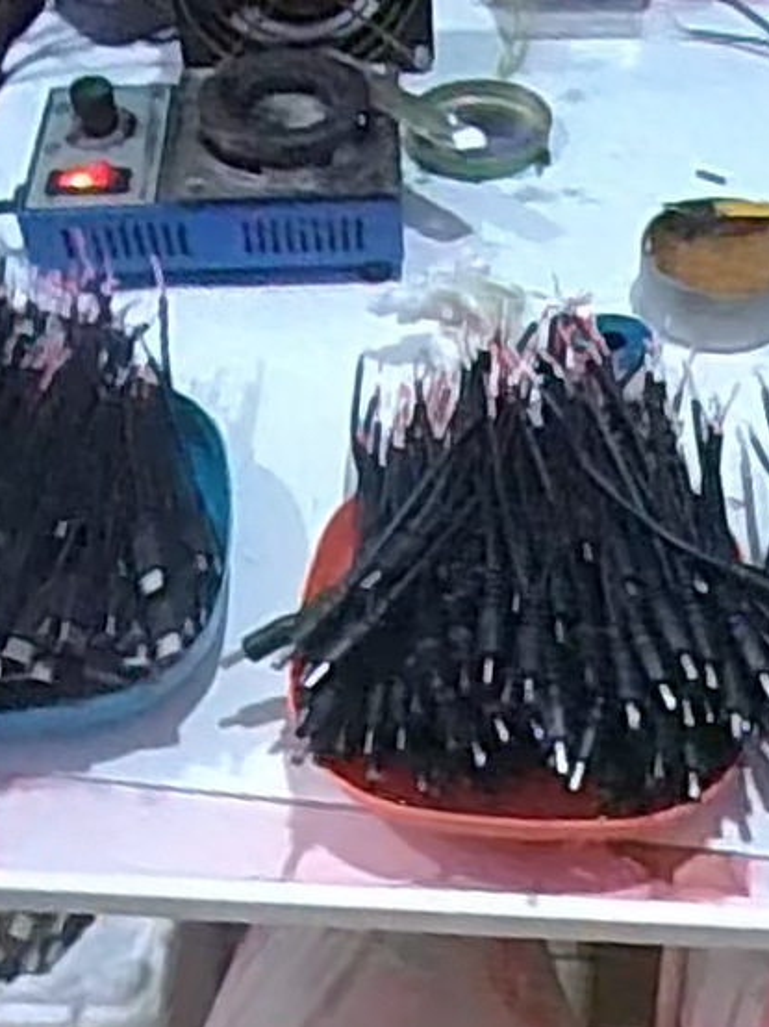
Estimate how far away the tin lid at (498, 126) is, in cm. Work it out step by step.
Endpoints: (405, 131), (551, 130)
Physical span: about 6.8 cm
Apparent span = sqrt((551 - 405)^2 + (131 - 130)^2) = 146 px
Focal length: about 1440 px
Distance from the camera = focal length * physical span / apparent span = 1440 * 6.8 / 146 = 67.1 cm
